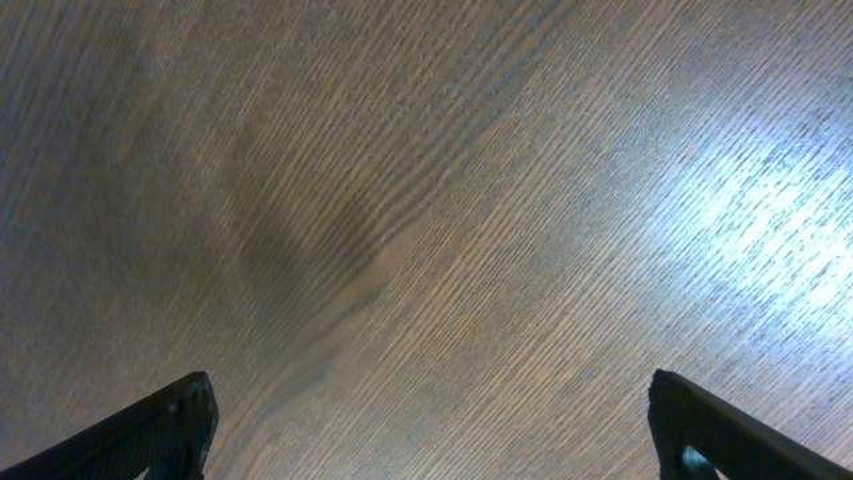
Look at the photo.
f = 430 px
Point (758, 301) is 0 in above the tabletop.
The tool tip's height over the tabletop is 4 in.
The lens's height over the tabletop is 8 in.
